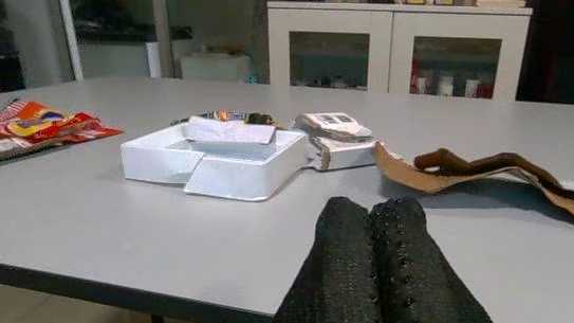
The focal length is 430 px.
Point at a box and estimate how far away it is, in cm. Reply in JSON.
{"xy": [247, 173], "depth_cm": 35.9}
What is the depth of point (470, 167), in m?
0.39
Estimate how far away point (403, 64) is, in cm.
123.8
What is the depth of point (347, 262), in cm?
7.0
